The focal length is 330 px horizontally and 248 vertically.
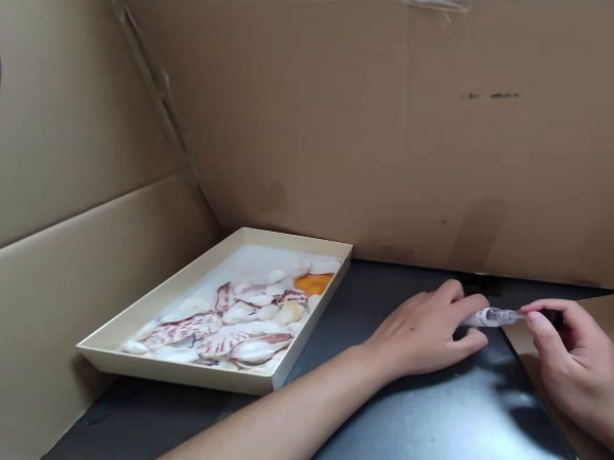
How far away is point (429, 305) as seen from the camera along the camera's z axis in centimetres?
30.6

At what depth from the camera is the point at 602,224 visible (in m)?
0.29

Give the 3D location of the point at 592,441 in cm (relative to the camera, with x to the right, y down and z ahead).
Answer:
(20.1, 20.7, 18.7)

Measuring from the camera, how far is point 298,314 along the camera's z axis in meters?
0.40

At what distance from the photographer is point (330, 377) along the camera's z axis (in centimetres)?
27.3

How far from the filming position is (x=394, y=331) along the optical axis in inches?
11.65

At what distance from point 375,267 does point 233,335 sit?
0.21 m

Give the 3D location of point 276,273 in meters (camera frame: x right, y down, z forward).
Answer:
(-0.035, 0.077, 0.477)

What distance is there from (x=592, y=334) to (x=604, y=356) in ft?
0.07

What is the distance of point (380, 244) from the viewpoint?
1.473 ft

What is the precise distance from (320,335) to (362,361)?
0.12 metres

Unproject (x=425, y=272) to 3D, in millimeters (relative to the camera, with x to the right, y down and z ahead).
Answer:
(169, 85, 461)

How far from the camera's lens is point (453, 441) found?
0.24 meters

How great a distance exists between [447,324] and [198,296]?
0.29m

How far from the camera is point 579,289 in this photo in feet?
1.19

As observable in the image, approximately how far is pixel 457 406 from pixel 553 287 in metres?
0.26

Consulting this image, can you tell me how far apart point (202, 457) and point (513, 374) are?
0.26 m

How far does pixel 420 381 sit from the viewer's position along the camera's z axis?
287 mm
